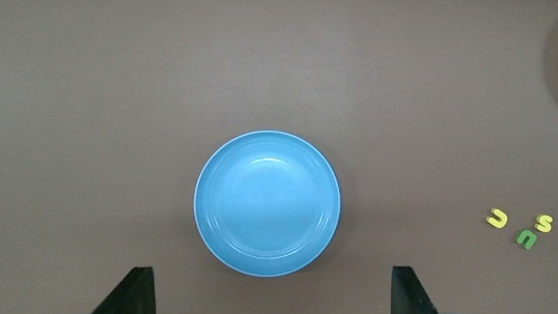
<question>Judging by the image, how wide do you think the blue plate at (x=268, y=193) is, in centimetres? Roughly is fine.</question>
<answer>The blue plate at (x=268, y=193): about 20 centimetres.</answer>
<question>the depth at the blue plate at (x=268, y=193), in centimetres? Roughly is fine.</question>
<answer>Close to 56 centimetres.</answer>
